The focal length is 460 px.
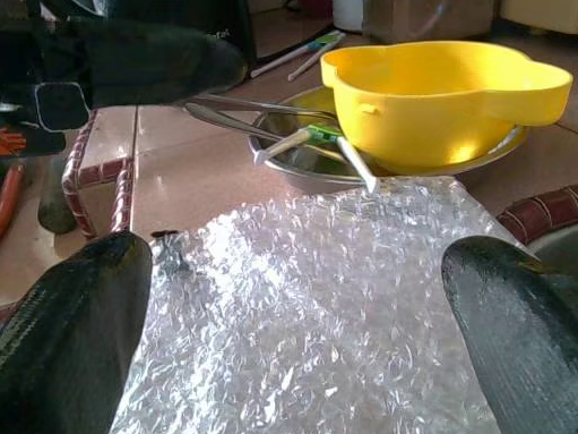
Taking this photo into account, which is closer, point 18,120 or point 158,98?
point 18,120

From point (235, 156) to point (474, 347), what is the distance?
0.888 ft

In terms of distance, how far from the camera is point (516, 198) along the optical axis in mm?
239

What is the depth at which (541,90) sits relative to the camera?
209 millimetres

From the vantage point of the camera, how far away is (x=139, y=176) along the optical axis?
33.5 cm

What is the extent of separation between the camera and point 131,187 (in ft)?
1.060

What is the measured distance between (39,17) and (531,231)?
234 mm

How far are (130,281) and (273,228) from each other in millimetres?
119

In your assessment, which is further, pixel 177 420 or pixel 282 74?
pixel 282 74

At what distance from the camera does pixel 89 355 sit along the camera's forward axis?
2.63 inches

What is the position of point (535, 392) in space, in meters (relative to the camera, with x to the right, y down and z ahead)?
(0.037, 0.026, 0.066)

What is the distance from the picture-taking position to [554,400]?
6.2cm

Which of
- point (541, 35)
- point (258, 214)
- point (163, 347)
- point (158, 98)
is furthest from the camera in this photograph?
point (541, 35)

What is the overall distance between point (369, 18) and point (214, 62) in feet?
1.186

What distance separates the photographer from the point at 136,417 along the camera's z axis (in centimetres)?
14.3

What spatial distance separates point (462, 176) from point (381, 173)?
0.047 meters

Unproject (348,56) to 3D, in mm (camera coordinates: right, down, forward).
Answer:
(40, -108, 305)

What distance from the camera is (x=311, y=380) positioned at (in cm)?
14.0

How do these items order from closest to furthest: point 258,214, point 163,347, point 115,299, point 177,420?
point 115,299 → point 177,420 → point 163,347 → point 258,214

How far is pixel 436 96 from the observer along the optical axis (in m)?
0.214

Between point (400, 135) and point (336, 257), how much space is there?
8.7 centimetres

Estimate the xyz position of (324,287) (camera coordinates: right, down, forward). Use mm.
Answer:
(13, 27, 171)

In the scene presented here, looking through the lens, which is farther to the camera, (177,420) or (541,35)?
(541,35)
